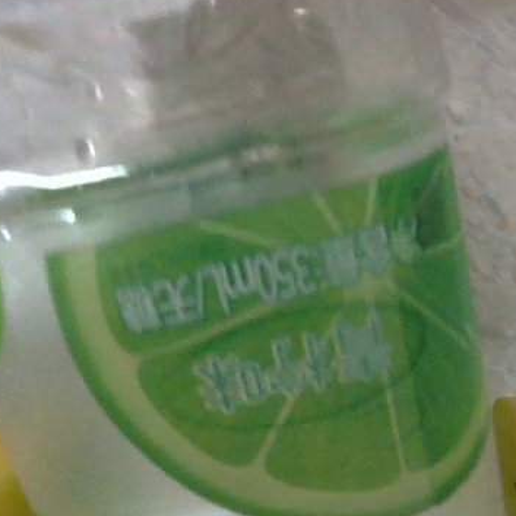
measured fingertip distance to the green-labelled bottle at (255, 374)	43 mm
